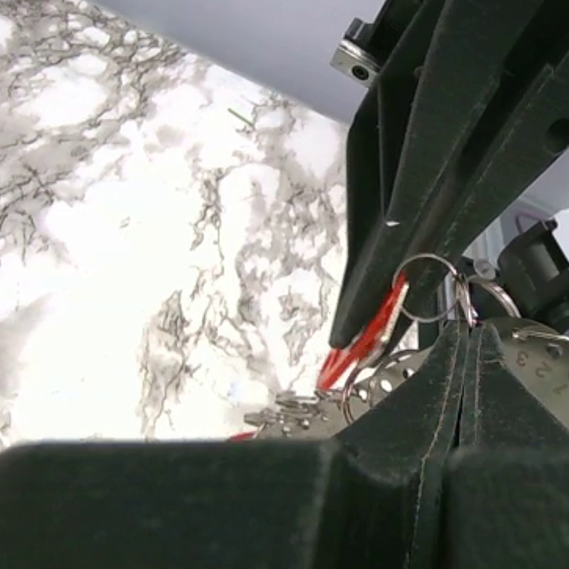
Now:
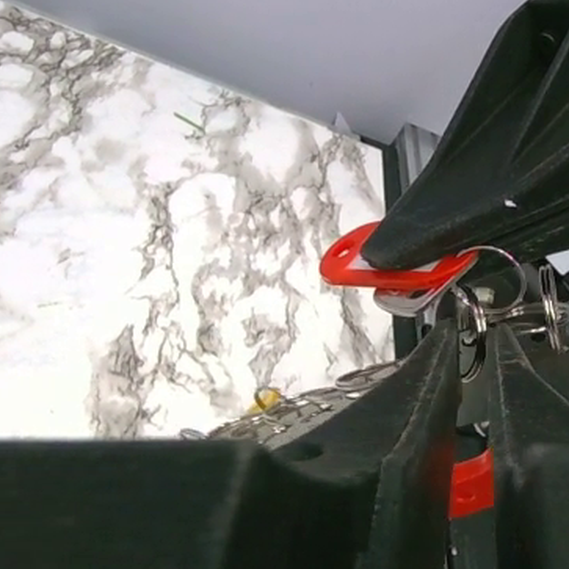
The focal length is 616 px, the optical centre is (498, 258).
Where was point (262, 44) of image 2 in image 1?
[311, 54]
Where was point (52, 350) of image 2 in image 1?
[110, 303]
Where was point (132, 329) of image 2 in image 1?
[180, 294]
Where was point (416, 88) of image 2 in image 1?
hidden
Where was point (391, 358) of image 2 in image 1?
[414, 346]
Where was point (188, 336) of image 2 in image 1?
[230, 305]
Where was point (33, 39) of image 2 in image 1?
[109, 35]
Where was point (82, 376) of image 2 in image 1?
[135, 330]
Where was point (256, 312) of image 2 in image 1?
[292, 291]
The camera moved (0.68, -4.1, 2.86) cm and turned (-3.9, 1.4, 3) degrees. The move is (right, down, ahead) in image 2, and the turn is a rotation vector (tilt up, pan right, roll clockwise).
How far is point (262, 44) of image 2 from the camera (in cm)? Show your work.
Same point in image 1: (311, 54)
Lens distortion: small
Without the rotation = (311, 54) rotated by (3.9, -1.4, -3) degrees = (278, 15)
Parallax in y = 15 - 44 = -29 px
Pixels from centre = 15 - 258 = -243 px
Depth = (focal length × move down - pixels from centre × move ahead) / parallax = (616 × (-4.1) - (-243) × 2.86) / (-29) = (-2525.6 - (-694.98)) / (-29) = -1830.62 / (-29) = 63.1 cm
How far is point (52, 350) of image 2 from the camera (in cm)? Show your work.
Same point in image 1: (110, 303)
Lens distortion: too large to triangulate
Depth by eye ≈ 38.2 cm
